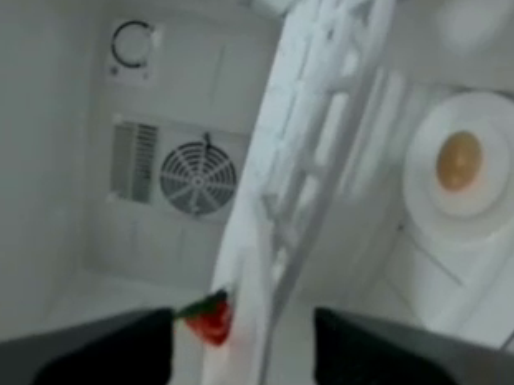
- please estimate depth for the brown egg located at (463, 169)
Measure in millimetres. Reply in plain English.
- The camera sees the brown egg located at (463, 169) at a depth of 177 millimetres.
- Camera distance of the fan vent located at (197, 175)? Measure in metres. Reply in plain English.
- From the viewpoint of this photo, the fan vent located at (197, 175) is 0.25 metres away.
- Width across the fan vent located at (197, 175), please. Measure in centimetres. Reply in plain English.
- The physical width of the fan vent located at (197, 175) comes out to 8 centimetres.
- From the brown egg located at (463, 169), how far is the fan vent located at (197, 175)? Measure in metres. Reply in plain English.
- The vector from the brown egg located at (463, 169) to the fan vent located at (197, 175) has a length of 0.26 metres.
